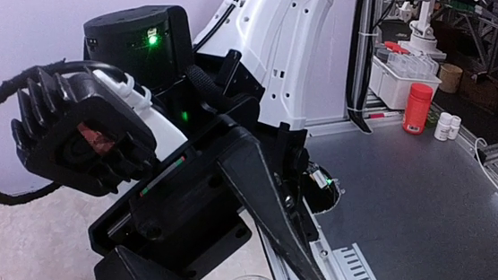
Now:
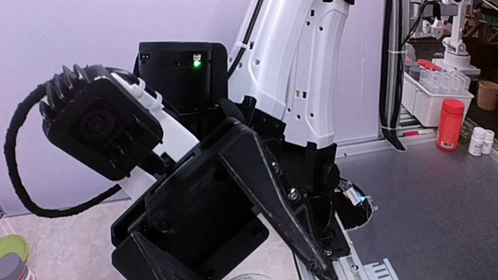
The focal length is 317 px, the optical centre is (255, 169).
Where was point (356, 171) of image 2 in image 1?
[322, 153]
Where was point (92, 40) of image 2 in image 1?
[52, 15]
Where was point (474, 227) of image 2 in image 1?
[440, 213]
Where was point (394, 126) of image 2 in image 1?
[360, 108]
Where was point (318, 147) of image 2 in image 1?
[291, 129]
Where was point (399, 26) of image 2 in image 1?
[371, 9]
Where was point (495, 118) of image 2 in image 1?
[457, 102]
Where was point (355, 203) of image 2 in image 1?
[321, 186]
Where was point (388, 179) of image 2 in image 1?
[354, 162]
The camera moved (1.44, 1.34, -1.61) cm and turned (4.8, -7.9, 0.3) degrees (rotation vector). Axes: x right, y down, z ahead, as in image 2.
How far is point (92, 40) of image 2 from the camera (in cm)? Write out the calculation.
Match in image 1: (52, 15)
Lens distortion: too large to triangulate
Estimated depth ≈ 50.7 cm
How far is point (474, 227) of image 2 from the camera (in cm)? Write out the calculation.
Match in image 1: (440, 213)
Lens distortion: too large to triangulate
Estimated depth ≈ 43.2 cm
